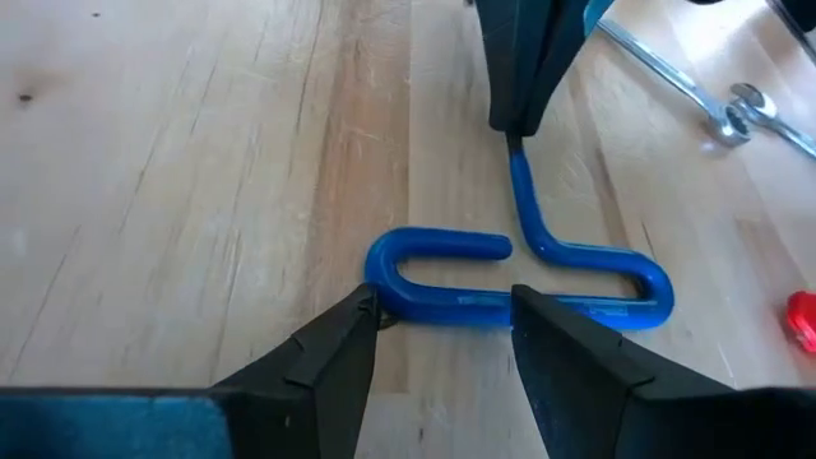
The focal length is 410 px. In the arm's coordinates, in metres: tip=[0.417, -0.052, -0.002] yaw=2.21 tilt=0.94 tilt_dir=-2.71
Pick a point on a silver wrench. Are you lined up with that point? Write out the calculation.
Silver wrench: at (727, 125)
Spot straight below the gripper: (448, 305)
Offset right in the image ≈ 0.158 m
Offset up in the image ≈ 0.115 m
Image right, in the arm's axes = (cos(yaw), sin(yaw)) = (cos(2.21), sin(2.21)) = (-0.597, 0.803)
Image up, in the arm's axes = (-sin(yaw), cos(yaw)) = (-0.803, -0.597)
Move = offset right × image right + offset up × image up = 0.158 × (-0.597, 0.803) + 0.115 × (-0.803, -0.597) = (-0.187, 0.058) m
New position = tip + move = (0.417, -0.052) + (-0.187, 0.058) = (0.230, 0.006) m
Length of the move = √((-0.187)² + 0.058²) = 0.196 m
Lined up (within 0.02 m)? 0.196 ≥ 0.02, so no
